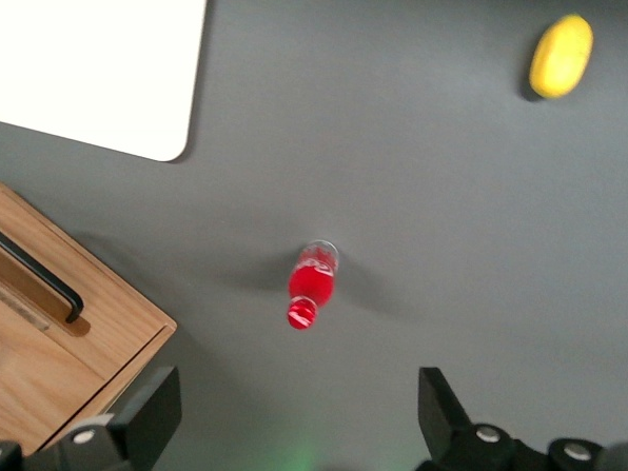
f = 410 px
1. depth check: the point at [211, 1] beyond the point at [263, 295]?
no
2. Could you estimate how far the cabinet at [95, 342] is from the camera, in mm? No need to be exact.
502 mm
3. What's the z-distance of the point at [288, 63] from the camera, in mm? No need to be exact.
521 mm
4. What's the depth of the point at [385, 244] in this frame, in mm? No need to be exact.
575 mm
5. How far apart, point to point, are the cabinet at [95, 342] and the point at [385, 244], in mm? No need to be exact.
397 mm
